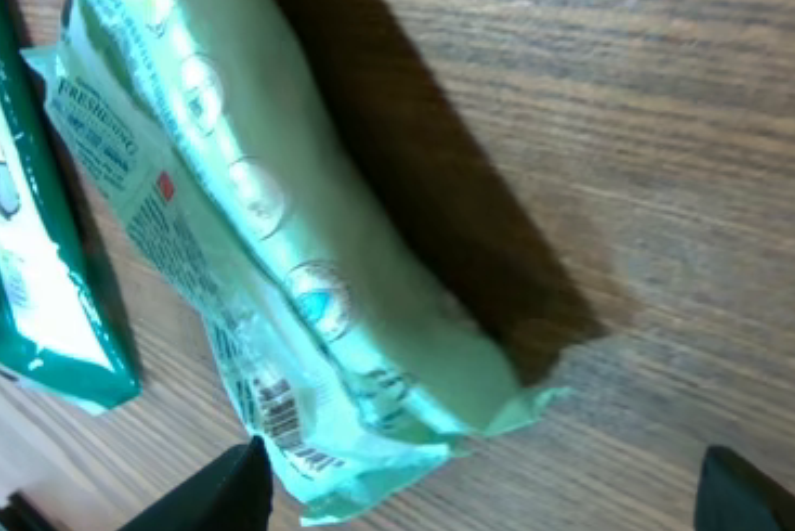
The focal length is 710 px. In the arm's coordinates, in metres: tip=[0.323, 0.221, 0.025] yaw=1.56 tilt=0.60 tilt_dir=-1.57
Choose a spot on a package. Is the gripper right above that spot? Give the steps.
Package: pixel (367, 376)
Going straight down, the gripper lands at: (603, 347)
Gap right in the picture ≈ -0.027 m
Gap up in the picture ≈ 0.002 m
Picture right, in the arm's axes = (cos(yaw), sin(yaw)) = (cos(1.56), sin(1.56)) = (0.011, 1.000)
Picture up, in the arm's axes = (-sin(yaw), cos(yaw)) = (-1.000, 0.011)
Move = gap right · picture right + gap up · picture up = -0.027 · (0.011, 1.000) + 0.002 · (-1.000, 0.011) = (-0.002, -0.027) m
New position = tip + move = (0.323, 0.221) + (-0.002, -0.027) = (0.321, 0.194) m
Length of the move = √((-0.002)² + (-0.027)²) = 0.027 m
Lined up (within 0.02 m)? 0.027 ≥ 0.02, so no
